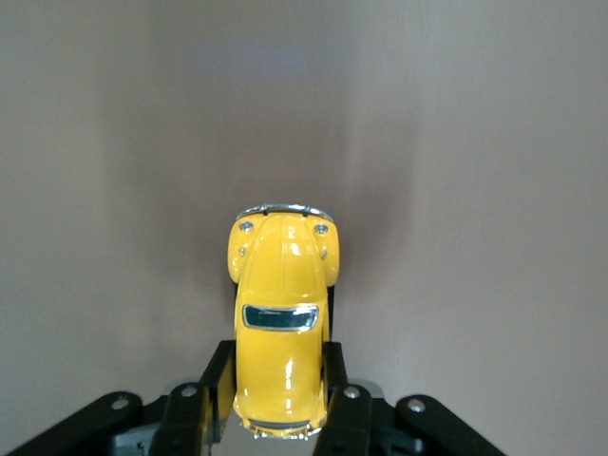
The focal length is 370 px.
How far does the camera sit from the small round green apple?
This photo doesn't show any small round green apple.
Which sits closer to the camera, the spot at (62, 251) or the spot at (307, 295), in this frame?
the spot at (307, 295)
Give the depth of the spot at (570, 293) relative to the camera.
16.5 centimeters
